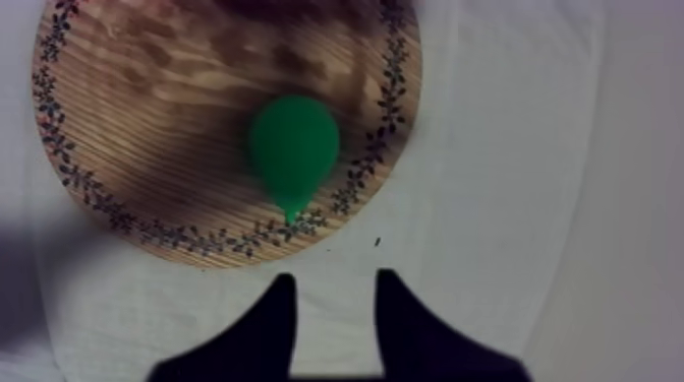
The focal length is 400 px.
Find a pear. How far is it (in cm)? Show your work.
Pixel: (293, 148)
Endpoints: (269, 104), (319, 185)
Span in pixels = sqrt((319 - 269)**2 + (185 - 104)**2) = 95 px
True span ~ 6.3 cm
Distance from the camera = focal length * true span / span in pixels = 400 * 6.3 / 95 = 26.5 cm
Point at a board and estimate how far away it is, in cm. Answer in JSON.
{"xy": [154, 123], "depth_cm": 25.7}
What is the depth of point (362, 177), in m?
0.306
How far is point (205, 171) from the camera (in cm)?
27.8
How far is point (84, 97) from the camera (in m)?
0.233
